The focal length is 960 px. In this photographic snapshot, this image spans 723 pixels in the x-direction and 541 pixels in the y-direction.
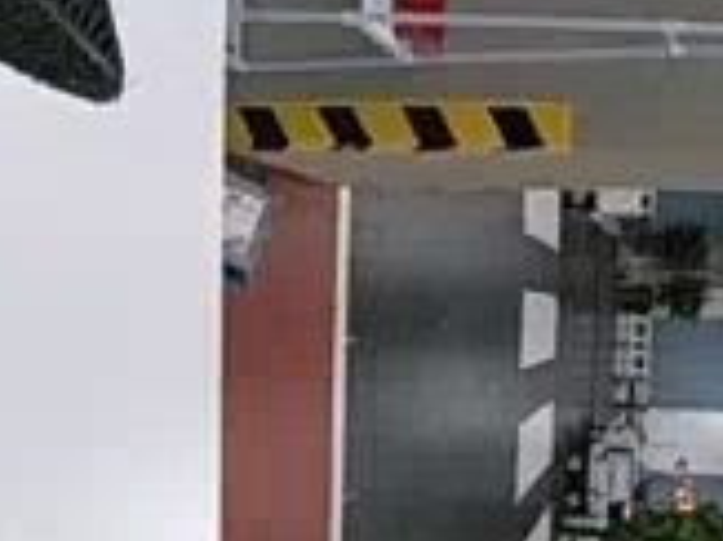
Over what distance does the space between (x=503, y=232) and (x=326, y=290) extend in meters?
2.885

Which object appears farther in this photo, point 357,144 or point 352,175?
point 352,175

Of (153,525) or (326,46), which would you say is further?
(326,46)

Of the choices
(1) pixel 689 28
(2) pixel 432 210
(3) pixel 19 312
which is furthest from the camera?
(2) pixel 432 210

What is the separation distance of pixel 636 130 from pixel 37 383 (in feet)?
5.688

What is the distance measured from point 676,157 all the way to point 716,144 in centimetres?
18.8

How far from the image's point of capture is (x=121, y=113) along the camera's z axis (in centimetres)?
39.8

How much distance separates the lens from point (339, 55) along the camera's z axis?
208.3 centimetres

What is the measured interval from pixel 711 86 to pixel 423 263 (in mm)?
2246

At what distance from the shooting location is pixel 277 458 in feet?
8.878

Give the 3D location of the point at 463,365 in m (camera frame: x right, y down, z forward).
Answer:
(0.518, 0.479, 4.777)

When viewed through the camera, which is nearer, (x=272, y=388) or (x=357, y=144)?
(x=357, y=144)

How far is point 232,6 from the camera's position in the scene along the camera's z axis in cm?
211.5

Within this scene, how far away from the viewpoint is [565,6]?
196.8cm

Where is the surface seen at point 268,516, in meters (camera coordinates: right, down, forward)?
(-0.249, 0.676, 2.653)

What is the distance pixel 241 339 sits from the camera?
250.9cm

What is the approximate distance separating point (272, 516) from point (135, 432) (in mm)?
2372

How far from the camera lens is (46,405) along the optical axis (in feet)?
1.165

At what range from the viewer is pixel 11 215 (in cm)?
34.0

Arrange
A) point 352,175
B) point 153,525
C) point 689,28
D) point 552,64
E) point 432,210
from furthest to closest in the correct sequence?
point 432,210, point 352,175, point 552,64, point 689,28, point 153,525

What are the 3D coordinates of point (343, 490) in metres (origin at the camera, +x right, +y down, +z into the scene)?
(-0.053, 0.730, 3.189)

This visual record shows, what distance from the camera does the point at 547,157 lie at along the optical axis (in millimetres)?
2114

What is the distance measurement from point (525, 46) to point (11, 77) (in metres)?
1.713
